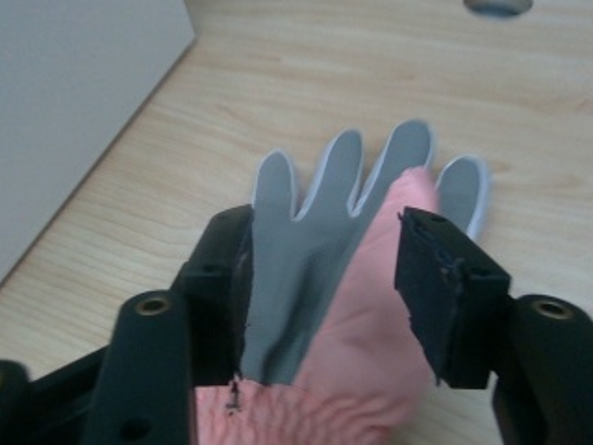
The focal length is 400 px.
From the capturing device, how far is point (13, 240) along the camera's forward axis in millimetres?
221

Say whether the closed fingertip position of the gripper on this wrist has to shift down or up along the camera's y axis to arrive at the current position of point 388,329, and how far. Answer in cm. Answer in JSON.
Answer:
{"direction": "down", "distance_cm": 3.1}

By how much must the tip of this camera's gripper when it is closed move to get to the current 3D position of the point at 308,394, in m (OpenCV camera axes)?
(-0.002, 0.053, 0.028)

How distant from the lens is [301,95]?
28.0 centimetres

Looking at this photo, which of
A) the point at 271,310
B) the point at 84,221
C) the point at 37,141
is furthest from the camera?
the point at 84,221

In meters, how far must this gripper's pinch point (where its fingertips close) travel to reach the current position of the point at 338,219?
0.079

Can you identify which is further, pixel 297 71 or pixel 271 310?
pixel 297 71

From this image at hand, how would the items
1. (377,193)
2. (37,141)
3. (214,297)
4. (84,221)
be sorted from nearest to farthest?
(214,297) → (377,193) → (37,141) → (84,221)

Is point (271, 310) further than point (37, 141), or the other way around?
point (37, 141)

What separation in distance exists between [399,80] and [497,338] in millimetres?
238

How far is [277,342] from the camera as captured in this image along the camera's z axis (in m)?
0.153

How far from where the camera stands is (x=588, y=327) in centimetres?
6.5

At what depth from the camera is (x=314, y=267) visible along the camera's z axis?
172mm

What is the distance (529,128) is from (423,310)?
0.680ft

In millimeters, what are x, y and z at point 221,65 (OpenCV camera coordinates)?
(-58, -120, 306)

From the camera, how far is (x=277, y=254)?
18.1cm

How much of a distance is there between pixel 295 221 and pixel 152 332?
0.133 meters

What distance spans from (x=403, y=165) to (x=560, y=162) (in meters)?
0.098

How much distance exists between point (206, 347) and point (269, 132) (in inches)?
8.07

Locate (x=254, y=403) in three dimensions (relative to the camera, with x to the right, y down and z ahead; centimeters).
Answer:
(-1.5, 6.4, 14.2)

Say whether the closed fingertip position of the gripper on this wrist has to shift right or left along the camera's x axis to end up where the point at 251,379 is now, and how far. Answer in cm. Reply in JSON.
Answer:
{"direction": "left", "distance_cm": 2.2}

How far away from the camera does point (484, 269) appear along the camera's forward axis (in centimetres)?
7.3

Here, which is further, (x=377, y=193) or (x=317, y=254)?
(x=377, y=193)

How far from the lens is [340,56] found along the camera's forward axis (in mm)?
298

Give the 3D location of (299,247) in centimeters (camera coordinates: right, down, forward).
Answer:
(0.1, 1.1, 18.1)

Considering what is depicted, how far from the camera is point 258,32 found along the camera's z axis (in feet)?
1.065

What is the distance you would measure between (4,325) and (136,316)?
0.197 metres
